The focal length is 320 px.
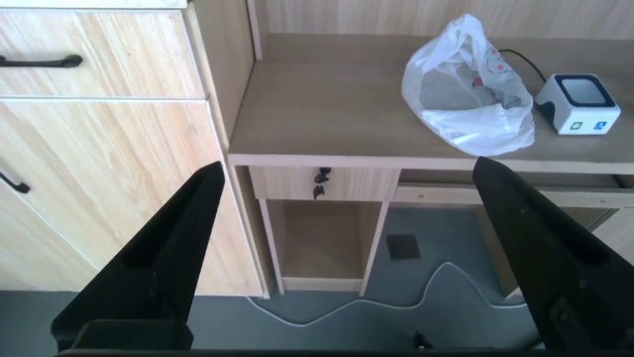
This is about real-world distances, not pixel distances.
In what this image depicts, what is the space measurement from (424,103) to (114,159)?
588 millimetres

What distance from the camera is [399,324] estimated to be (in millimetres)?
1044

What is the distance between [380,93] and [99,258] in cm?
82.1

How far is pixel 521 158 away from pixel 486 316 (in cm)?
70.9

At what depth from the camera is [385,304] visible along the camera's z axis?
1.079m

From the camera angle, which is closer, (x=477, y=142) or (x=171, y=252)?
(x=171, y=252)

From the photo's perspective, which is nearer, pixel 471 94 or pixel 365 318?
pixel 471 94

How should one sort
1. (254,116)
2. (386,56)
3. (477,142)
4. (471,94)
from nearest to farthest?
(477,142), (254,116), (471,94), (386,56)

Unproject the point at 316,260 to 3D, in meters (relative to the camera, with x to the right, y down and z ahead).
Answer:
(-0.003, 0.237, 1.058)

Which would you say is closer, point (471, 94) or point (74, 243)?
point (471, 94)

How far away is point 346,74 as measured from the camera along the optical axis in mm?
732

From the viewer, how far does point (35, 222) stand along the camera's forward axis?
0.720 meters

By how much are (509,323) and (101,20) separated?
129.1cm

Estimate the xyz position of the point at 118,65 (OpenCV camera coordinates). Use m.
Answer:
(-0.279, -0.171, 0.446)

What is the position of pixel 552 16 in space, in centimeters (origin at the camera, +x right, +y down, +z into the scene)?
(59.6, -43.7, 80.8)

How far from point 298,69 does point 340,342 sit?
81.2 cm

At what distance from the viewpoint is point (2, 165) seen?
584mm

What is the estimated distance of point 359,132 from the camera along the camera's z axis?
61.4 centimetres

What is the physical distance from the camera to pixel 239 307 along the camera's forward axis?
1.066 metres

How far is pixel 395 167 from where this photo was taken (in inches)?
22.98

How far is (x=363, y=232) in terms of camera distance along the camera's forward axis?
39.31 inches

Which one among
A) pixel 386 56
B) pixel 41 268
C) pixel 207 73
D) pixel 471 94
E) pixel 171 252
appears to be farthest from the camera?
pixel 41 268

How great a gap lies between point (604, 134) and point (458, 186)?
294mm
